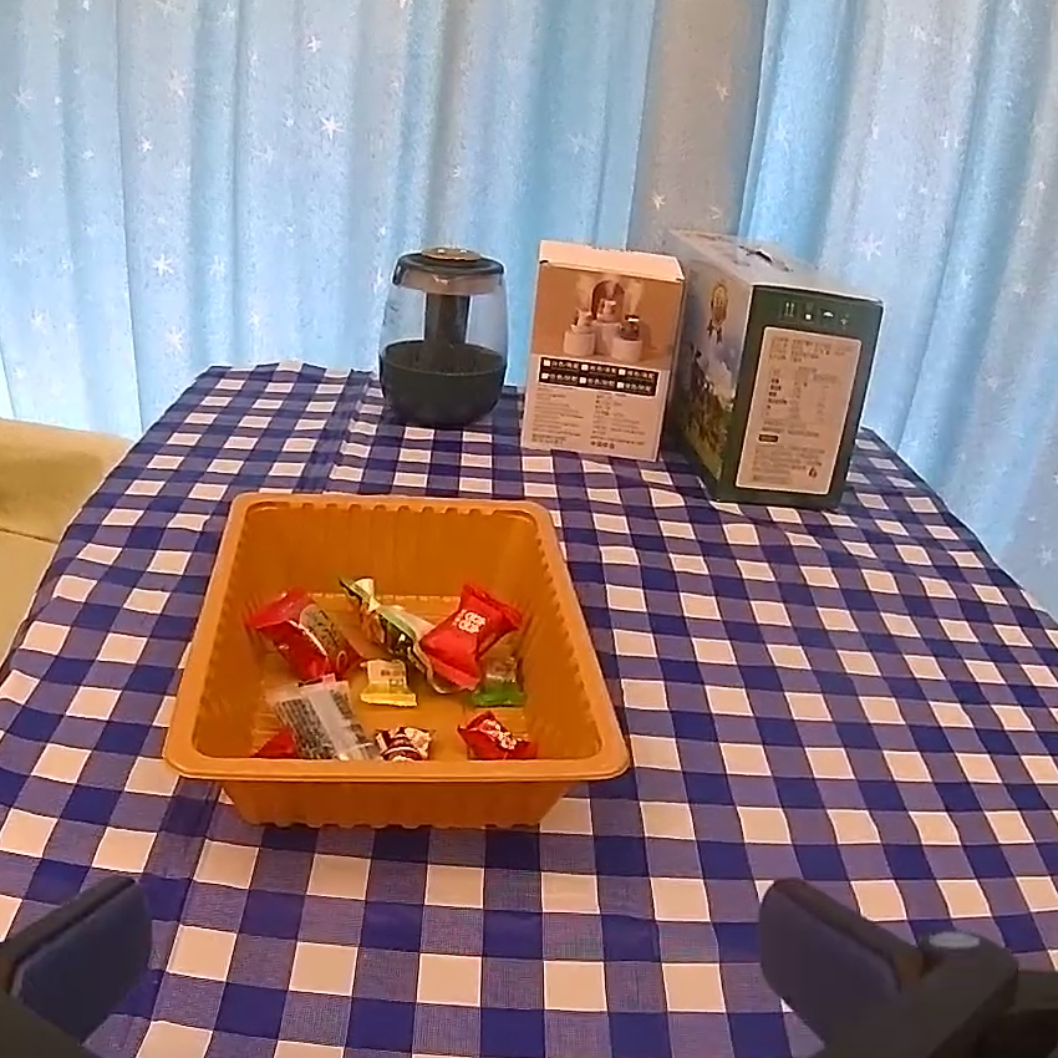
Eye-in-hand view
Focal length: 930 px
The orange plastic tray at (421, 548) — how wide is it in reality? A rough figure will do.
215 millimetres
Which one is more distant from the lens: the orange plastic tray at (421, 548) or the green box at (774, 357)?
the green box
Please compute the straight-line distance between the orange plastic tray at (421, 548) and the green box at (774, 357). A rough figure will do.
358 millimetres
